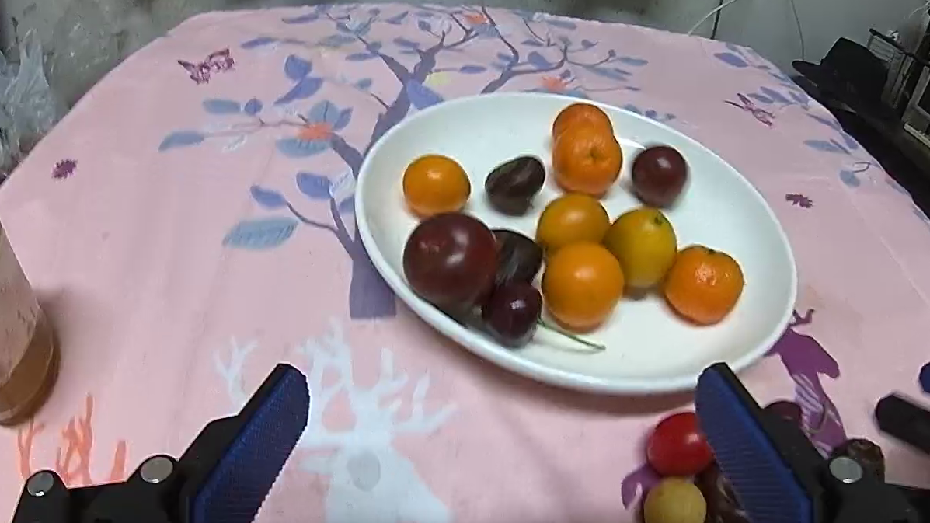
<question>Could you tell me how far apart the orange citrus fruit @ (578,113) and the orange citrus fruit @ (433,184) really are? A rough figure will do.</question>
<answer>roughly 5 inches</answer>
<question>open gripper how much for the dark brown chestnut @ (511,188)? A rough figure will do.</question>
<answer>roughly 1 inch</answer>
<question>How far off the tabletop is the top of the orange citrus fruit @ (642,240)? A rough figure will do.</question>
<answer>roughly 2 inches</answer>
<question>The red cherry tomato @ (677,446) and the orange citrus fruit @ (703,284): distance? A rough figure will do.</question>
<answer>roughly 3 inches</answer>
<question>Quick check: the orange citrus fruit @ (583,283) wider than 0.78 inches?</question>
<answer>yes</answer>
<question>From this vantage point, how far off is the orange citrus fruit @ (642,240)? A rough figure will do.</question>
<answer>roughly 9 inches</answer>
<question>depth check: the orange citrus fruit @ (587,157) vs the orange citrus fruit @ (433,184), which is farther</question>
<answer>the orange citrus fruit @ (587,157)</answer>
